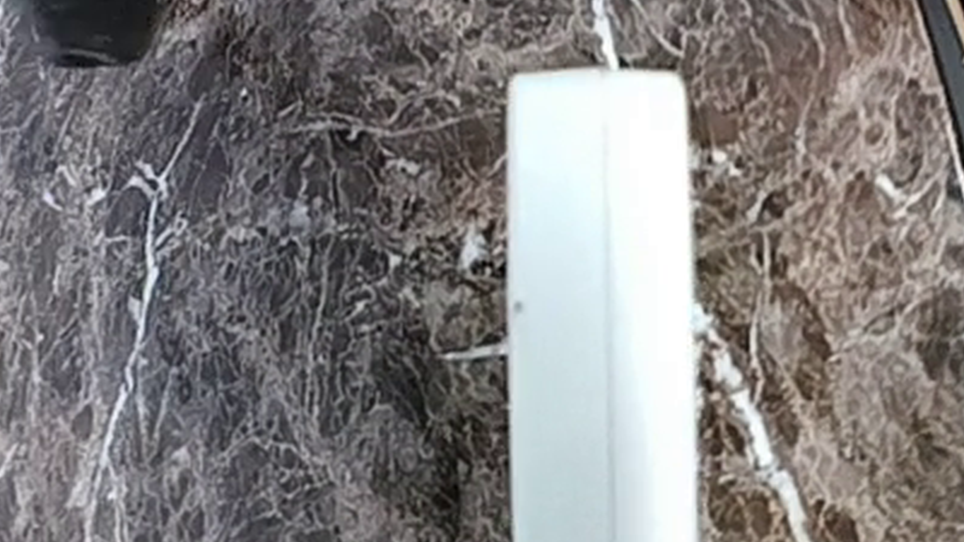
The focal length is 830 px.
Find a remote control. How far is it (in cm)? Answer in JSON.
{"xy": [601, 401], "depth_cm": 8.0}
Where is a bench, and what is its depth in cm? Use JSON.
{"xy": [198, 352], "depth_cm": 31.0}
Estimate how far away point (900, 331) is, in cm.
23.5
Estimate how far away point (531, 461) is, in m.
0.080
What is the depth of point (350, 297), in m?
0.296
